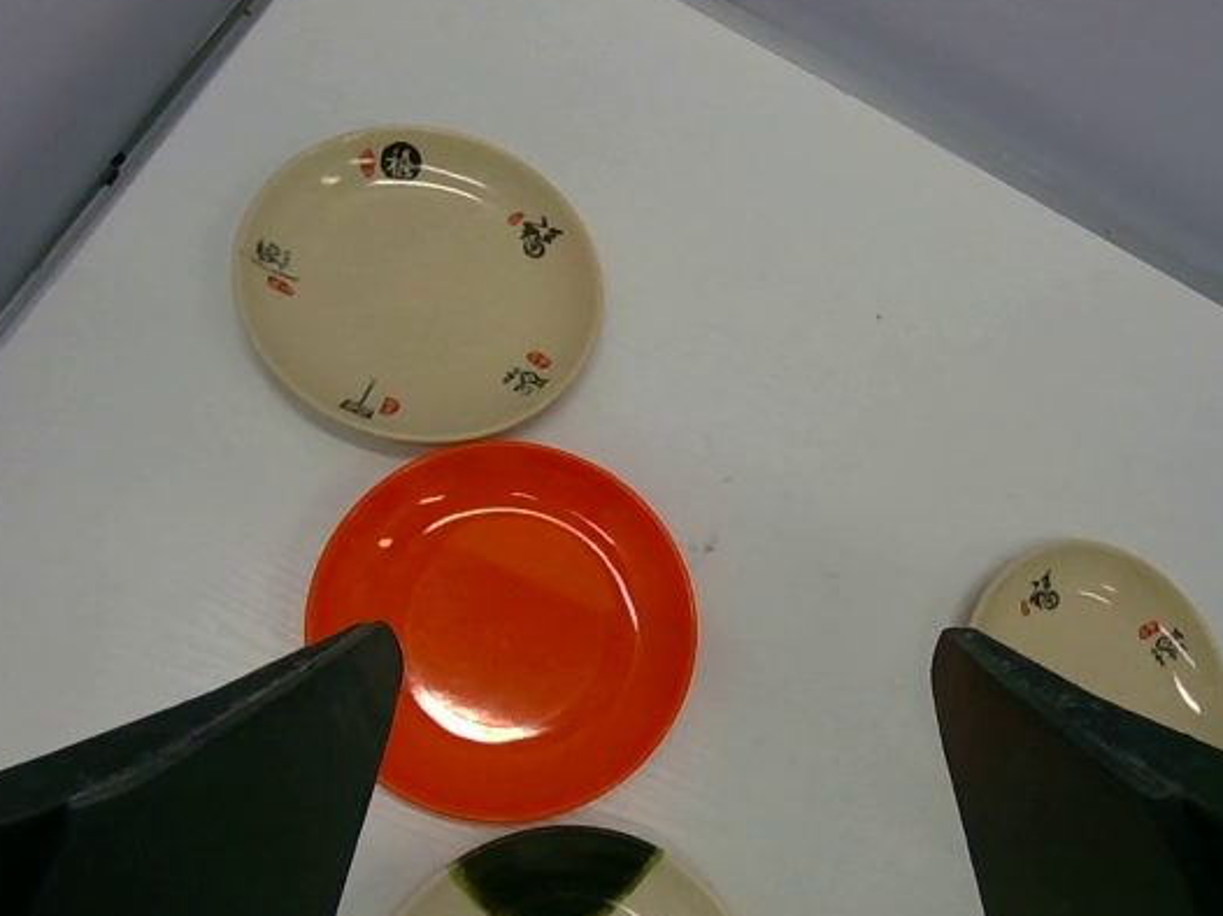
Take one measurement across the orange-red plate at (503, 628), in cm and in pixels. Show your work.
Actual size: about 15.3 cm
Opposite edges: (420, 457), (599, 796)
Apparent size = sqrt((599 - 420)^2 + (796 - 457)^2) = 383 px
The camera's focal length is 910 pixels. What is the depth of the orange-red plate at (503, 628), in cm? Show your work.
Depth = focal length * actual size / apparent size = 910 * 15.3 / 383 = 36.4 cm
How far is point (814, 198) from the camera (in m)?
0.480
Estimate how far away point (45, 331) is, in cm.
35.4
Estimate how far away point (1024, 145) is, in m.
0.539
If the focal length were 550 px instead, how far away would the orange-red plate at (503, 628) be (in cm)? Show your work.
Depth = focal length * actual size / apparent size = 550 * 15.3 / 383 = 22.0 cm
